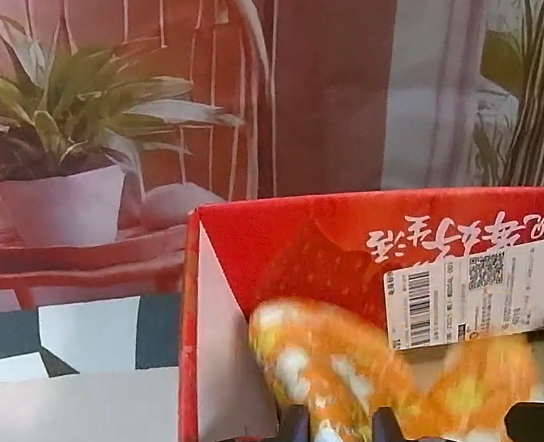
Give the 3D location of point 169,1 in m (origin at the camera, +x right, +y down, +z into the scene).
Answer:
(-0.087, -0.181, 0.382)

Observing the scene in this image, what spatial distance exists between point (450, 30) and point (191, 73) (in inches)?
9.01

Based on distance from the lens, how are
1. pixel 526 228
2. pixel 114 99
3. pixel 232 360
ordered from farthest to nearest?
pixel 114 99
pixel 526 228
pixel 232 360

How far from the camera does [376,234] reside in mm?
257

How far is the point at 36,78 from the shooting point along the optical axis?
399 mm

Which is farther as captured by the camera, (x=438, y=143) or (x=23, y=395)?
(x=438, y=143)

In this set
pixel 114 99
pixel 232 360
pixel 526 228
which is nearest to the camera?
pixel 232 360

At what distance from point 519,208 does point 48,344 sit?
33.3cm

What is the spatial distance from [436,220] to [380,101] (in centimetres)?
21.9

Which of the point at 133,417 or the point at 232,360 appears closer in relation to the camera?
the point at 232,360

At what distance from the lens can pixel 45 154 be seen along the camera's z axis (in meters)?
0.44

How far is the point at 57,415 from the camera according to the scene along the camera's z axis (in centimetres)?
28.6

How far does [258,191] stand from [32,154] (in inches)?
8.72

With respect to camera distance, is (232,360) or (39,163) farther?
(39,163)

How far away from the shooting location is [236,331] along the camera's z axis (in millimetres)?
240

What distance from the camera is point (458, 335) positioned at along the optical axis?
294mm

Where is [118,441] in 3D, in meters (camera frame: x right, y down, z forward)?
(-0.094, 0.125, 0.268)

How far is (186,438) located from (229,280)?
0.13 metres

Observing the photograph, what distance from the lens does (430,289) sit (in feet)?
0.90

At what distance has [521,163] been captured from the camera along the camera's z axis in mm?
485

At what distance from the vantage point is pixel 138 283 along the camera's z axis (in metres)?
0.52

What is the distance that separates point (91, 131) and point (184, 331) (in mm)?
314

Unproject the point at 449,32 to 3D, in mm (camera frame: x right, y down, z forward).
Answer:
(152, -174, 413)
